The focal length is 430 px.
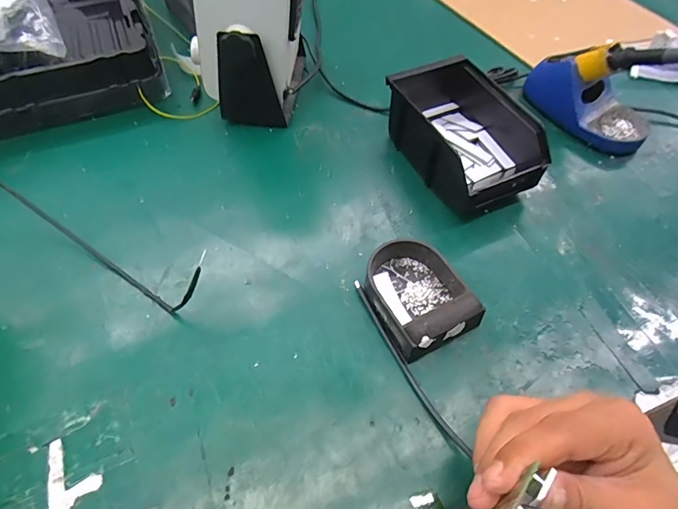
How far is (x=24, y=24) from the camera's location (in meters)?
0.495

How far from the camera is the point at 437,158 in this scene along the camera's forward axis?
1.421 ft

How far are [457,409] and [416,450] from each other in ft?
0.154

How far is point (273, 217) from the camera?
1.483ft

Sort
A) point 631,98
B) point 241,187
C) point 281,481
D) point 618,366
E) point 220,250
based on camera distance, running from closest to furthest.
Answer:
point 281,481 → point 618,366 → point 220,250 → point 241,187 → point 631,98

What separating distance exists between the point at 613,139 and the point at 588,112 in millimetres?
43

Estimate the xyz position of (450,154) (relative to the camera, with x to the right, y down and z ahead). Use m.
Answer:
(0.107, -0.096, 0.411)

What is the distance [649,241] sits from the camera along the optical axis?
1.438 feet

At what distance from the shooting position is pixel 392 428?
1.089 ft

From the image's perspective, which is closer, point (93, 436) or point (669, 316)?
point (93, 436)

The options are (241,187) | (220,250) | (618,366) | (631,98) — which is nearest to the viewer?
(618,366)

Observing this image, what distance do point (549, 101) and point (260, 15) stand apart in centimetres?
35.5

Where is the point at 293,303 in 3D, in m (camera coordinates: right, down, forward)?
(-0.042, 0.045, 0.396)

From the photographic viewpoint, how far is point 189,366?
1.187 ft

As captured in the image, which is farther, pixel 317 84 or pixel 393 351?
pixel 317 84

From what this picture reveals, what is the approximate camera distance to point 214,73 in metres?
0.476

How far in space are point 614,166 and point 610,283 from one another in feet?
0.554

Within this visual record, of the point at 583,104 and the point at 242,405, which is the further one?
the point at 583,104

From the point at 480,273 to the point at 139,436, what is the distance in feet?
1.072

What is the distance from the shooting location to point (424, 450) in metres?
0.325

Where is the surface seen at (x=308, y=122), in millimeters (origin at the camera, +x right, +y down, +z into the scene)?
(-38, -165, 535)

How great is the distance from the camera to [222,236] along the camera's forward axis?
17.29 inches

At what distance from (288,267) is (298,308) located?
0.147ft
